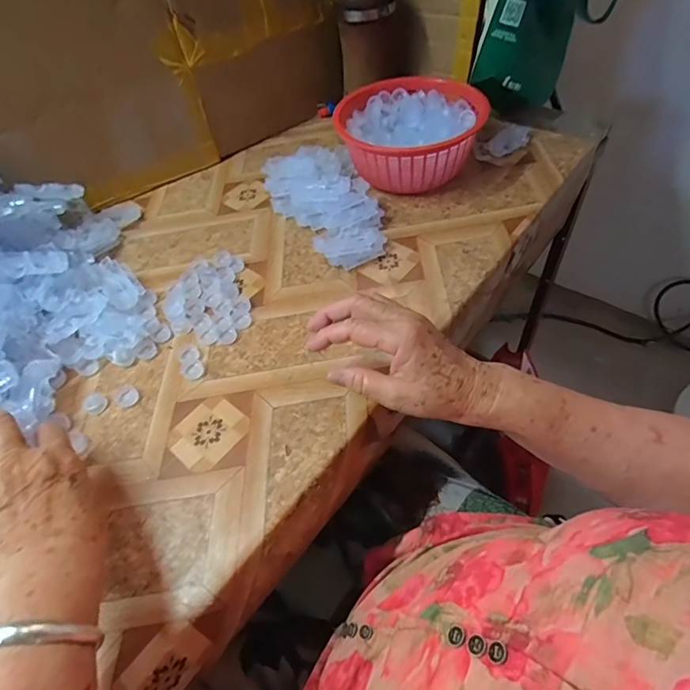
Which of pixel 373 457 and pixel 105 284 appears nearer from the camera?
pixel 373 457

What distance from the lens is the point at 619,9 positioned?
2.576ft

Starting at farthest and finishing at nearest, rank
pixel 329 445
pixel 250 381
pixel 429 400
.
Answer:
1. pixel 250 381
2. pixel 329 445
3. pixel 429 400

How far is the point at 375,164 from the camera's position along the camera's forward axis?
0.57 m

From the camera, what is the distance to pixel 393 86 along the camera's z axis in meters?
0.66

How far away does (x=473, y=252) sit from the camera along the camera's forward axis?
530mm

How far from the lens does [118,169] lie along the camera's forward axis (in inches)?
25.11

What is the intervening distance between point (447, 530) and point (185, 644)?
246 mm

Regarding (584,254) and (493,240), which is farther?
(584,254)

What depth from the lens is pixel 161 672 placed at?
11.94 inches

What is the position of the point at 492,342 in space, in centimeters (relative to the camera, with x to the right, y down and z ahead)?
(47.7, -0.9, 149.8)

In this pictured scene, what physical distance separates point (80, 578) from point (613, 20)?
1095mm

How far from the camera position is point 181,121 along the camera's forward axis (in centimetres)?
65.4

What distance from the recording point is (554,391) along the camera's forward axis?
0.36m

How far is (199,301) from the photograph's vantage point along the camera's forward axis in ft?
1.66

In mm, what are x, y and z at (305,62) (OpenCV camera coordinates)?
(-61, -433, 711)

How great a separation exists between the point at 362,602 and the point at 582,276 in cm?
141.1

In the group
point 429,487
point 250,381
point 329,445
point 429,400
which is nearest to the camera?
point 429,400

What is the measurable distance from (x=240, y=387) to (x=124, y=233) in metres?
0.32

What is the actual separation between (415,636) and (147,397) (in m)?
0.30

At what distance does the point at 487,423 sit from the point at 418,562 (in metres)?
0.14

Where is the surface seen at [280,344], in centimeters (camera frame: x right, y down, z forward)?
(-6.4, 0.0, 46.3)
